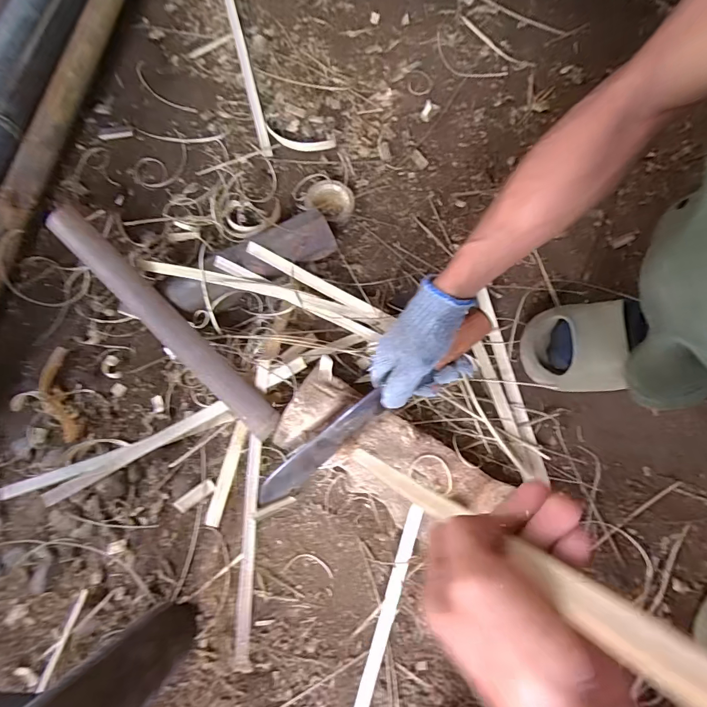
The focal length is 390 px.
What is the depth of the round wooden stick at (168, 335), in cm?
50.1
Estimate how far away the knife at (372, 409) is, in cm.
45.8
